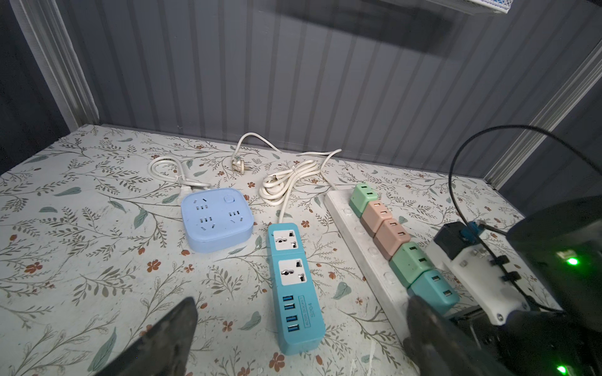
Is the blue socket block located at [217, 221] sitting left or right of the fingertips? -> left
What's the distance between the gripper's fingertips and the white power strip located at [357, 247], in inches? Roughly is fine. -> approximately 11 in
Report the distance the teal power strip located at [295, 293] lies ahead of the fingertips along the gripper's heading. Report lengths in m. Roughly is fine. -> approximately 0.12 m
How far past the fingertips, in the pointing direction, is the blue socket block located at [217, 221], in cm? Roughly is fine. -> approximately 20 cm
